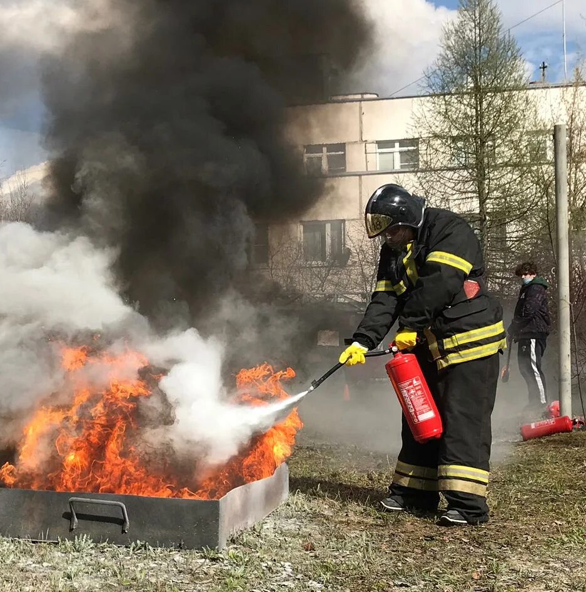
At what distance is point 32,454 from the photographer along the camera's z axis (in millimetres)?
4795

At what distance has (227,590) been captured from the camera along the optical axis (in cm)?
364

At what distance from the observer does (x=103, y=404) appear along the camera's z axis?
478 cm

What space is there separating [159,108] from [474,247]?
329 centimetres

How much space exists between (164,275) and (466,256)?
3.01 metres

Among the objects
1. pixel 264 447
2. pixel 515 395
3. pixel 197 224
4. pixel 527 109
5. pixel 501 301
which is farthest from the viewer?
pixel 527 109

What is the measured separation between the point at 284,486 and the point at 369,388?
8.71 metres

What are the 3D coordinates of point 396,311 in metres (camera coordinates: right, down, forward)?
(0.72, 0.11, 5.41)

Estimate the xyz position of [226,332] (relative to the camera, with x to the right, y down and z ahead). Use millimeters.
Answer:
(-746, 406, 8551)

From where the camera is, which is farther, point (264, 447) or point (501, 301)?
point (501, 301)

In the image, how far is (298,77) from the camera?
8.02 metres

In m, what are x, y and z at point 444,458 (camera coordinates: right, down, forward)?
(0.97, 1.04, 4.97)

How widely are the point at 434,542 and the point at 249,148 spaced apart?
427 centimetres

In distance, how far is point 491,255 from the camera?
61.0ft

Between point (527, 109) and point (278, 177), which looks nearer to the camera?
point (278, 177)

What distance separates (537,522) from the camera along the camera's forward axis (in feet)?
16.3

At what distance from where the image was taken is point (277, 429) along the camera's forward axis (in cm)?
529

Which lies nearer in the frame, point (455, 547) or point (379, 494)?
point (455, 547)

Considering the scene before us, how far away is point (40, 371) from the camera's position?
495 cm

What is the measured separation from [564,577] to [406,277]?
2157mm

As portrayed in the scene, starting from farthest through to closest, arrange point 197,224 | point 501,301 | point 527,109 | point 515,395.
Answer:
1. point 527,109
2. point 501,301
3. point 515,395
4. point 197,224

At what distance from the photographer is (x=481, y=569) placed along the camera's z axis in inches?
159

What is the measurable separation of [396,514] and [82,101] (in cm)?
454
